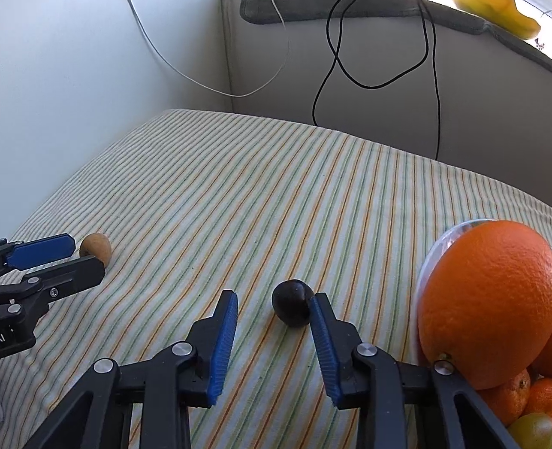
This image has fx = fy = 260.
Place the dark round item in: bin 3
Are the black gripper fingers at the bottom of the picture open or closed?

They are open.

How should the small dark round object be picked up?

Gently, gripping both sides.

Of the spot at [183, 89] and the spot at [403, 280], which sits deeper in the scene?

For the spot at [183, 89] versus the spot at [403, 280], the deeper object is the spot at [183, 89].

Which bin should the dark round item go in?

It should go in bin 3.

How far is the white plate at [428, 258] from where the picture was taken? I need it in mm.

Looking through the camera, the white plate at [428, 258] is about 122 millimetres away.

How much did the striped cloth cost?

I can't tell the price of the cloth from a photo.

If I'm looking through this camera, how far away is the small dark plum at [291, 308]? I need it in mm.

The picture puts the small dark plum at [291, 308] at a depth of 127 millimetres.

